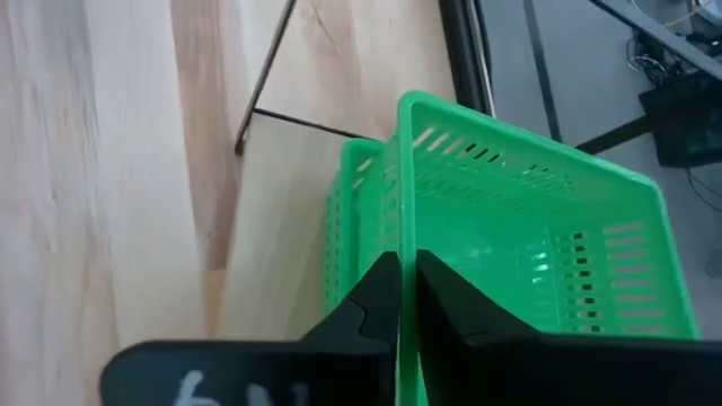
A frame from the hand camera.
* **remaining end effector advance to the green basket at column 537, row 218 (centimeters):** 12.3
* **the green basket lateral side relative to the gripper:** right
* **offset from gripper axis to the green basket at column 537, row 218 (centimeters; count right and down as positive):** [10.3, 3.6]
